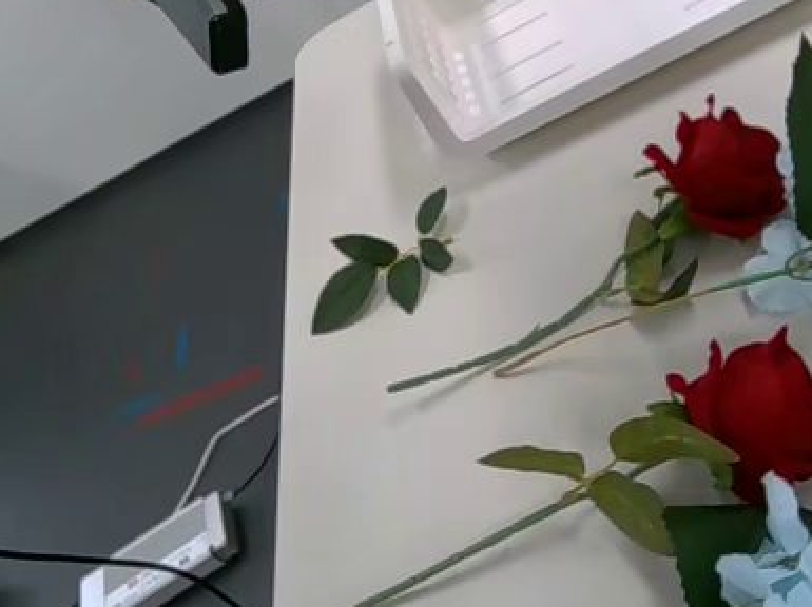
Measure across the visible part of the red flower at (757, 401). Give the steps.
True size ~ 6.7 cm
Opposite edges: (728, 356), (806, 479)
Apparent size = sqrt((806 - 728)**2 + (479 - 356)**2) = 146 px
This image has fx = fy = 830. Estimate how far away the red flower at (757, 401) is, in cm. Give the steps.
Distance from the camera = focal length * true size / apparent size = 830 * 6.7 / 146 = 38.1 cm
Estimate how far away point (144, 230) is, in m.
2.669
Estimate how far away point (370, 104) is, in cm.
89.8
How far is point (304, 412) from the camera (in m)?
0.645
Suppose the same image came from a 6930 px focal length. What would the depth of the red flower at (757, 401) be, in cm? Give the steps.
Distance from the camera = focal length * true size / apparent size = 6930 * 6.7 / 146 = 318.0 cm
